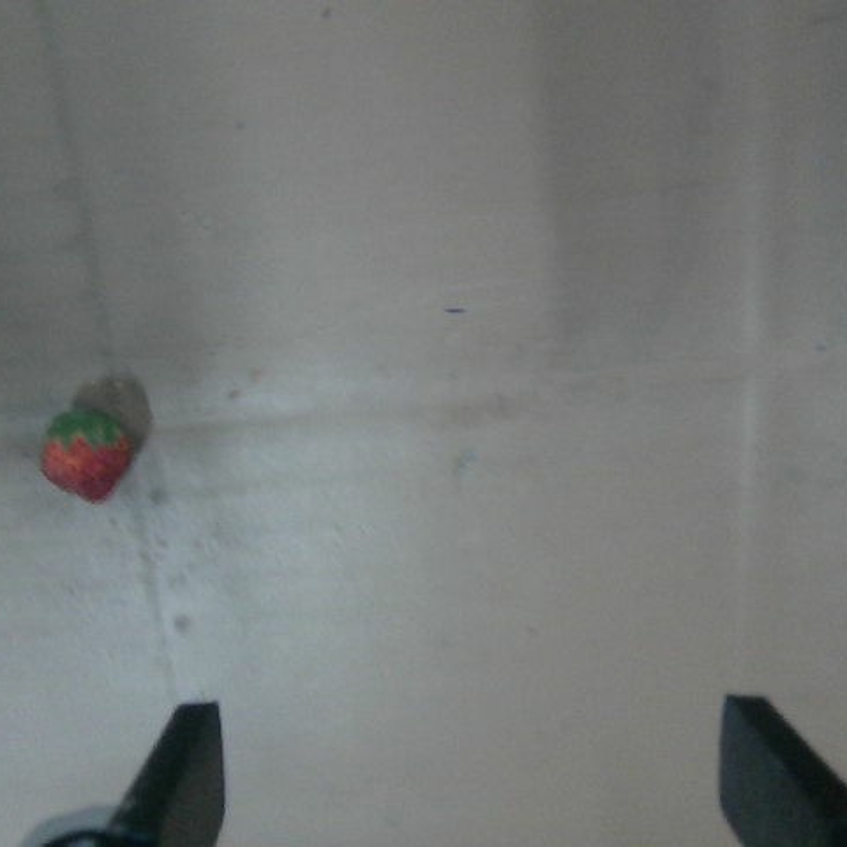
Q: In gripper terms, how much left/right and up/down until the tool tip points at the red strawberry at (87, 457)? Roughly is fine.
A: About 13 cm left and 3 cm up.
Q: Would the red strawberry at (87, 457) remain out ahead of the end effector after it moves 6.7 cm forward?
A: Yes.
